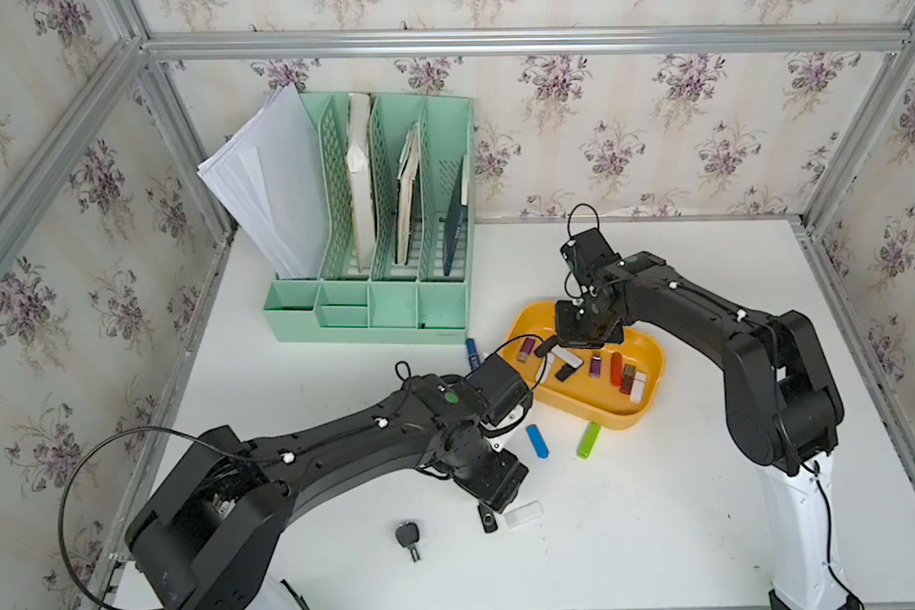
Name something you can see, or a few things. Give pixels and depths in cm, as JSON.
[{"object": "white translucent usb drive", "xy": [526, 511], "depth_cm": 86.7}, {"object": "black round key usb", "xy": [406, 535], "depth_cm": 81.5}, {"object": "white slim usb drive", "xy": [574, 500], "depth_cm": 88.2}, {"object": "dark pen in organizer", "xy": [447, 261], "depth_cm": 112.2}, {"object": "white book in organizer", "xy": [364, 248], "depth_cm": 107.5}]
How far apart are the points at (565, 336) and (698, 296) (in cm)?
27.5
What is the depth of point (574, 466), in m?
0.917
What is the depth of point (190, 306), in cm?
114.7
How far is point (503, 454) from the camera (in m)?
0.763
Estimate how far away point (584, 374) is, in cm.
100.1
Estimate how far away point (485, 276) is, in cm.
114.8
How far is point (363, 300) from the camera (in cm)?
101.7
